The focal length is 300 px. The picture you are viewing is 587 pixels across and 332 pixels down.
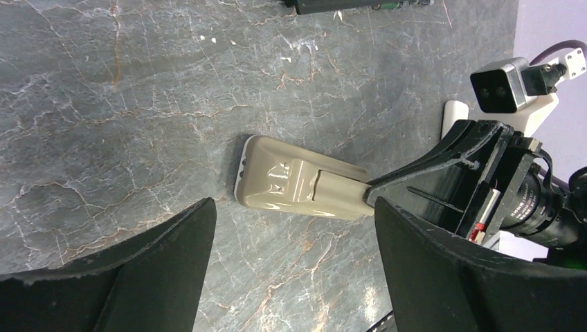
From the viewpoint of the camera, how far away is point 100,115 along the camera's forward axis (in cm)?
14.5

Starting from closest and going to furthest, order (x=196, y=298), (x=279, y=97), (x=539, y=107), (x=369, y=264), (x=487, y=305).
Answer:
(x=487, y=305) < (x=196, y=298) < (x=279, y=97) < (x=539, y=107) < (x=369, y=264)

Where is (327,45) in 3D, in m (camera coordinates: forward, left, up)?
(0.245, -0.024, 0.100)

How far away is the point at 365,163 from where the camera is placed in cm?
30.2

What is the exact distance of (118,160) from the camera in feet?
0.500

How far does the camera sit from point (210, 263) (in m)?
0.195

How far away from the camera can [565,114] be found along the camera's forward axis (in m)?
0.613

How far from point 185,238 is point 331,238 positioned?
187mm

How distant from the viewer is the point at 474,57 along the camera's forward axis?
1.565ft

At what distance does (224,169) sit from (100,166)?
0.069m

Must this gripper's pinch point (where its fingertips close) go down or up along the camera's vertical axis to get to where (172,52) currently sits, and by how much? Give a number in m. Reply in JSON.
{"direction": "up", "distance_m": 0.082}

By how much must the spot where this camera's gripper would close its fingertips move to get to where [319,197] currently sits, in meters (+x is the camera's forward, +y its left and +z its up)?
(0.076, -0.018, -0.004)

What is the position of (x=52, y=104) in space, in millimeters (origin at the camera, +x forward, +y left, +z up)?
(132, 110, 28)

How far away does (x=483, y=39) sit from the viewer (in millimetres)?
498

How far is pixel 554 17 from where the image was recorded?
0.609 m

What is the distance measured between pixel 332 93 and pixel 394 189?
9.5 cm

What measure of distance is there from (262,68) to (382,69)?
151mm

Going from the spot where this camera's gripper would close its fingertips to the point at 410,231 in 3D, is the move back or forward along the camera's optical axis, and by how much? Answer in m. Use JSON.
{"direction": "back", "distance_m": 0.041}

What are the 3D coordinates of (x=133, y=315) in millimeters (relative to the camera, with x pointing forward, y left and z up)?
(80, 44, -40)

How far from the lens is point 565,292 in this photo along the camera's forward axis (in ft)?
0.145

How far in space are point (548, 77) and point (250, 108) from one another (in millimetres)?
229

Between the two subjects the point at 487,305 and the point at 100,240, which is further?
the point at 100,240

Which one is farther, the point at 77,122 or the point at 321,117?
the point at 321,117

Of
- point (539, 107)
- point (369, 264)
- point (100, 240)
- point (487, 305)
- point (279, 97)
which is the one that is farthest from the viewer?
point (369, 264)

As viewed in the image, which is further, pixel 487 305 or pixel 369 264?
pixel 369 264

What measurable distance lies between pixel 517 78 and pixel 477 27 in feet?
0.990

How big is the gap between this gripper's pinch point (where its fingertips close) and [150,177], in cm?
8.2
